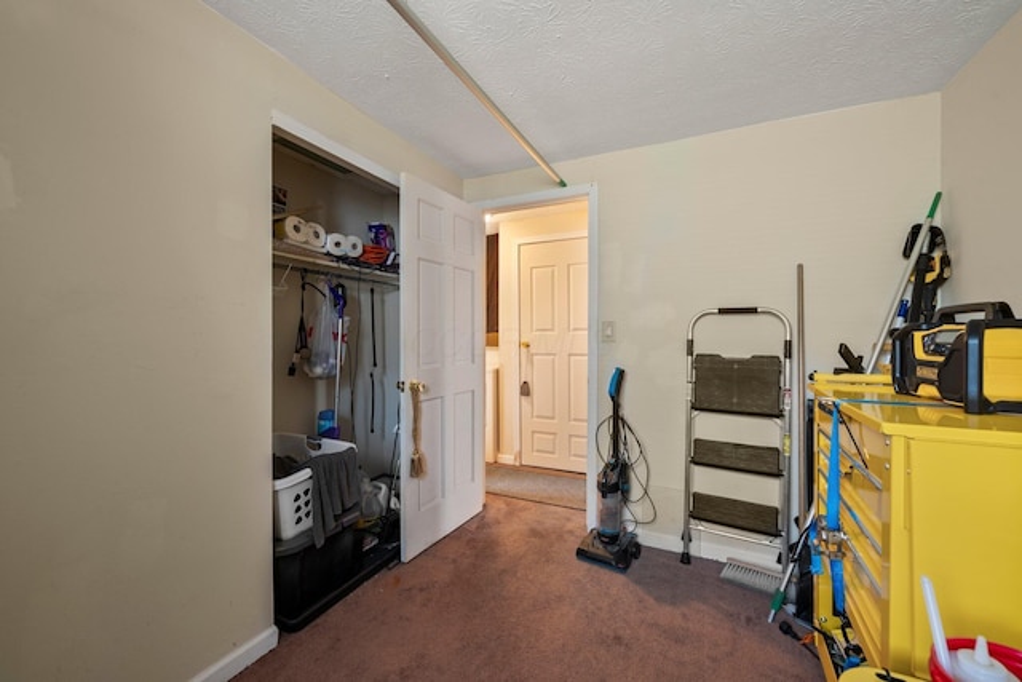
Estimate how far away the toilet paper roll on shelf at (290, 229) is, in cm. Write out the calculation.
Endpoints: (273, 229), (307, 229)
Physical span ≈ 16.0 cm
Apparent span = 307 - 273 = 34 px
Focal length ≈ 400 px
Distance from the camera = focal length * physical span / apparent span = 400 * 16.0 / 34 = 188.2 cm
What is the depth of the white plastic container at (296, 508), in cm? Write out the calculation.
Endpoints: (292, 473), (293, 538)
Physical span ≈ 27.1 cm
Apparent span = sqrt((293 - 292)^2 + (538 - 473)^2) = 65 px
Distance from the camera = focal length * physical span / apparent span = 400 * 27.1 / 65 = 166.8 cm
